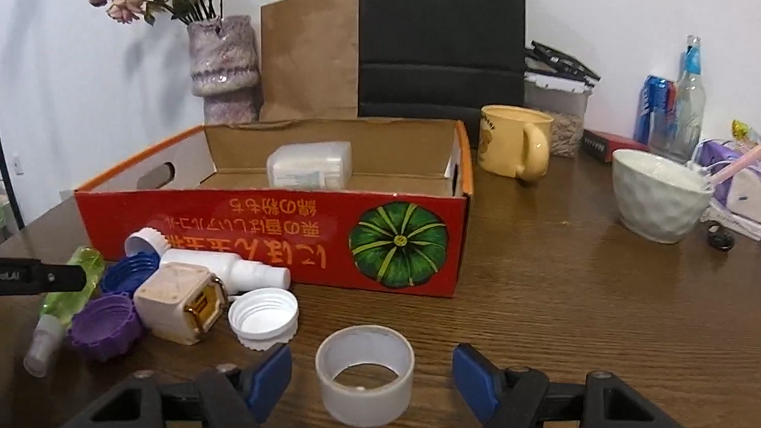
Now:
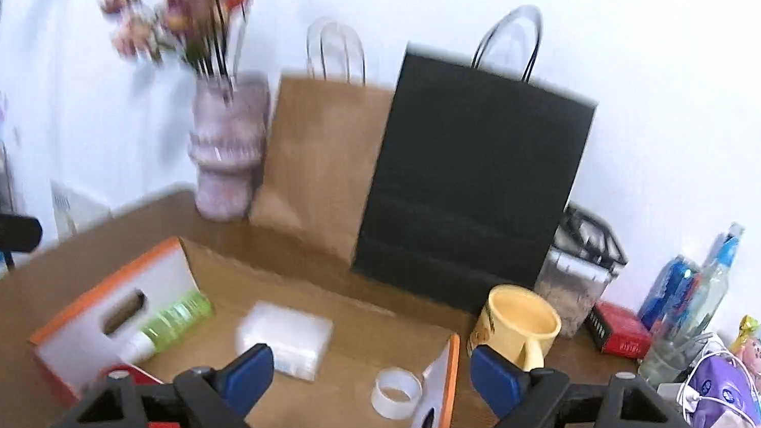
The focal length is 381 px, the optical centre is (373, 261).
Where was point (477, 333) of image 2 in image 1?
[481, 142]
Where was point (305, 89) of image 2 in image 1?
[284, 9]
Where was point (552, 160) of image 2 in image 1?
out of view
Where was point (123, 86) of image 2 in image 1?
[115, 71]
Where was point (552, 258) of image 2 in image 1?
[530, 80]
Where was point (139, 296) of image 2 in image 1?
[170, 168]
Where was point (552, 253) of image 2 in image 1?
[528, 77]
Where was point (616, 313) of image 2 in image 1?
[610, 135]
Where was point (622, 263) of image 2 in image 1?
[596, 78]
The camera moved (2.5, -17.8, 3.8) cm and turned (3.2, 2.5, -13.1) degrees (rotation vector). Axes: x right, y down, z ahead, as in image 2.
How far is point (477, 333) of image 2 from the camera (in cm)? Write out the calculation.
Match in image 1: (481, 142)
Lens distortion: too large to triangulate
Depth ≈ 42.9 cm
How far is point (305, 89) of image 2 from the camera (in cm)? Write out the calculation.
Match in image 1: (284, 9)
Lens distortion: too large to triangulate
Depth ≈ 54.6 cm
